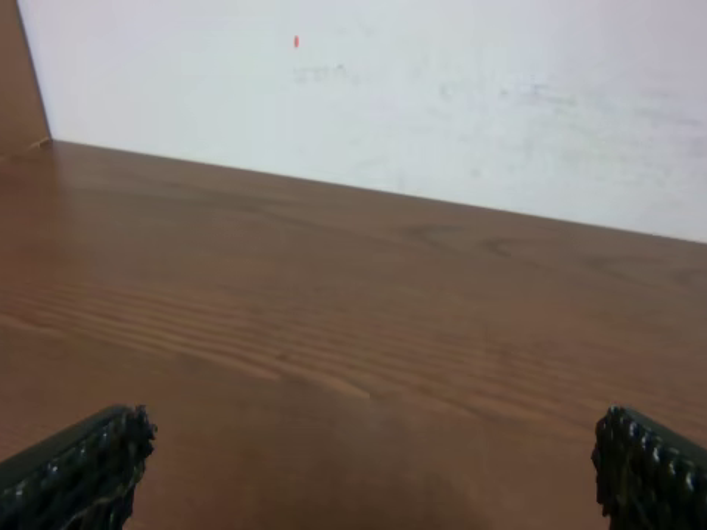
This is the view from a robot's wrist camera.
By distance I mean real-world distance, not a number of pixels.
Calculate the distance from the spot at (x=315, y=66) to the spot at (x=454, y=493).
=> 0.474m
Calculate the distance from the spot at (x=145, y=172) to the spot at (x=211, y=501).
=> 0.464m
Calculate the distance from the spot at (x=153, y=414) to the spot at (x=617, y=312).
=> 0.392m
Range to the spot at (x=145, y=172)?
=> 0.604m
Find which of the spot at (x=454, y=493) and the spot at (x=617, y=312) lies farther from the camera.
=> the spot at (x=617, y=312)
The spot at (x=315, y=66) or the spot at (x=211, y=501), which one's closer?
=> the spot at (x=211, y=501)
